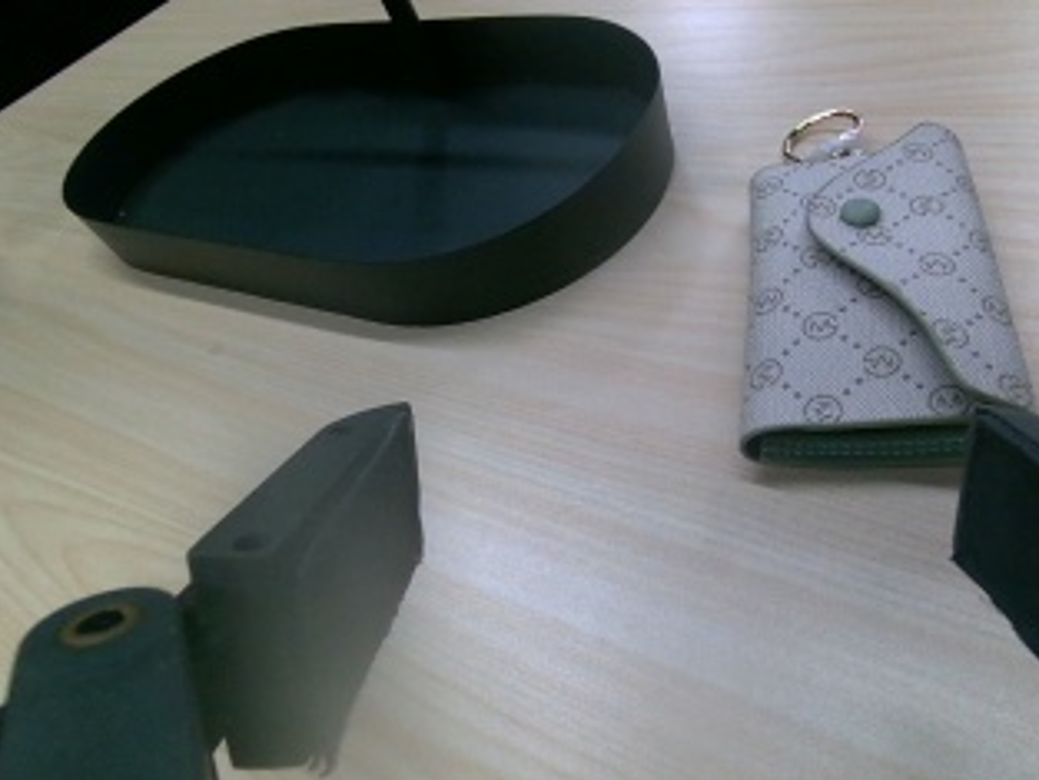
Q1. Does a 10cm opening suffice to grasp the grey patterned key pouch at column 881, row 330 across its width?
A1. yes

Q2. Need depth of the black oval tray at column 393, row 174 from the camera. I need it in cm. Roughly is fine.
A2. 31cm

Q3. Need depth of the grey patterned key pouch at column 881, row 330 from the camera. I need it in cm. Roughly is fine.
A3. 17cm

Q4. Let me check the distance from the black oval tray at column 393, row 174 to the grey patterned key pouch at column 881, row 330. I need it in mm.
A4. 229mm

